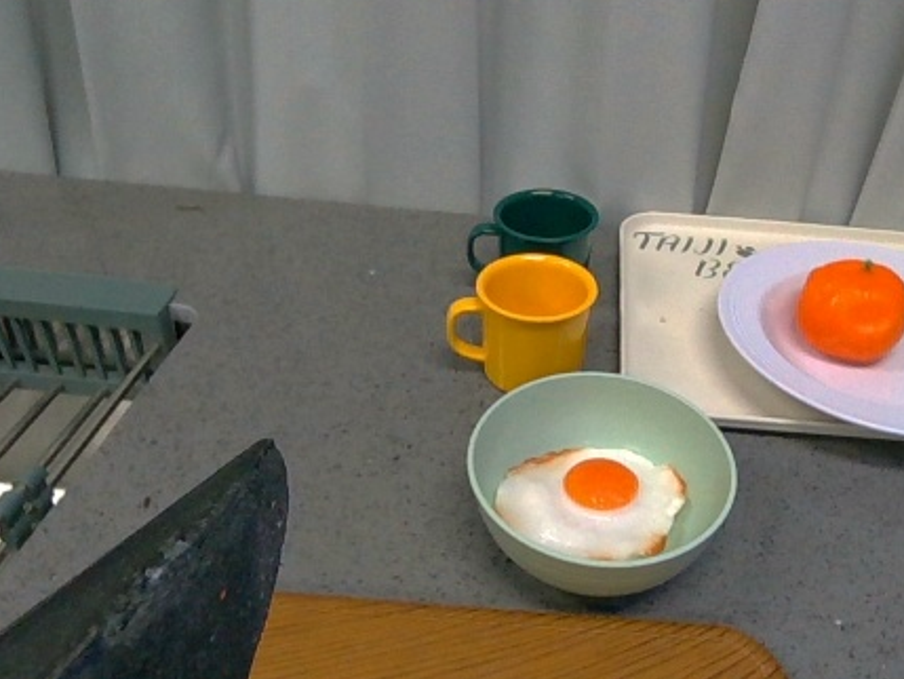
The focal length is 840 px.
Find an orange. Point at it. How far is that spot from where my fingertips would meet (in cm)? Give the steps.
Where the fingertips would meet: at (638, 470), depth ~ 10.2 cm
Orange: at (856, 300), depth ~ 56.1 cm
Ahead = object depth - fingertip depth = 56.1 - 10.2 = 45.9 cm
Right of the fingertips ~ 19.3 cm
Down from the fingertips ~ -3.0 cm
Total distance = sqrt(ahead**2 + right**2 + down**2) = sqrt(45.9**2 + 19.3**2 + (-3.0)**2) = 49.9 cm
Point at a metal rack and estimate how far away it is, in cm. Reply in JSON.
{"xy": [13, 370], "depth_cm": 64.4}
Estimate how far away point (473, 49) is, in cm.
67.6
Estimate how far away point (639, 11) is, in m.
0.639
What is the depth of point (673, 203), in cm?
73.9
